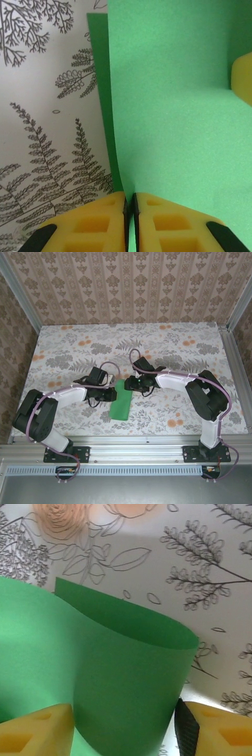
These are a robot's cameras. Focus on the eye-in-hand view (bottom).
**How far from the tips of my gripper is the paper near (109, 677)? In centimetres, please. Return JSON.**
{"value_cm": 1.6}

